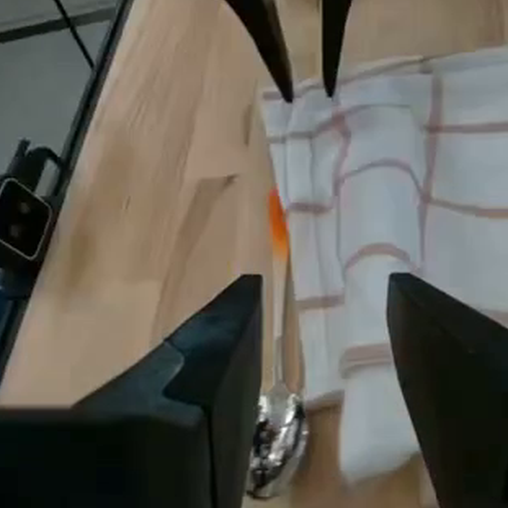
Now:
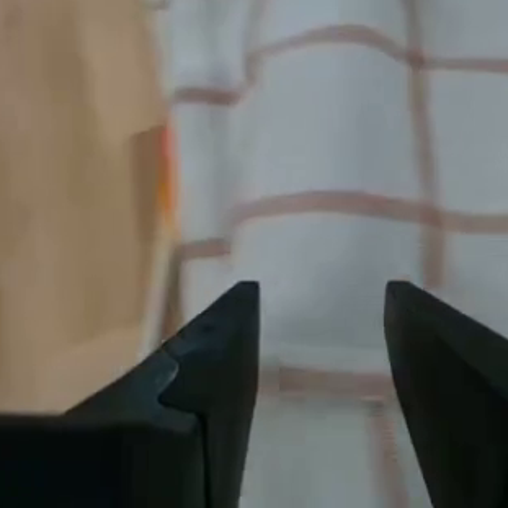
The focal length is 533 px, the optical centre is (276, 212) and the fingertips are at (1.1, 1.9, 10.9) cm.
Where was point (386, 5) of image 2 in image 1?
[417, 161]
